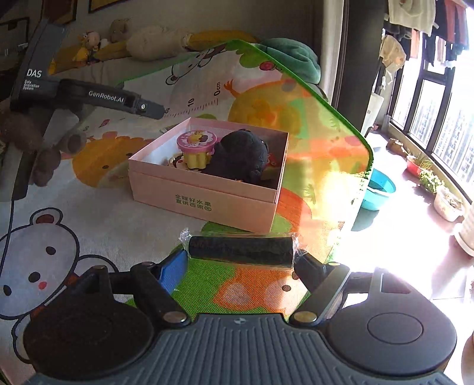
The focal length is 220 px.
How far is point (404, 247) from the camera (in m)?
1.003
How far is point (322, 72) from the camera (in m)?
0.678
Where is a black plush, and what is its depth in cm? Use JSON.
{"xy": [240, 157], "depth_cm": 26.8}
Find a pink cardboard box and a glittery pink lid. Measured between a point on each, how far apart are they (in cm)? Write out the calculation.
Pink cardboard box: at (207, 192), depth ≈ 25.3 cm
Glittery pink lid: at (197, 145), depth ≈ 28.5 cm
Difference across the image ≈ 6.7 cm
Depth difference = 28.5 − 25.3 = 3.2 cm
Distance = √(difference across the image² + depth difference²) = √(6.7² + 3.2²) = 7.4 cm
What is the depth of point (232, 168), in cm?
27.5
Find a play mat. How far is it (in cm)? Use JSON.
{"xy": [89, 213], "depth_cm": 26.9}
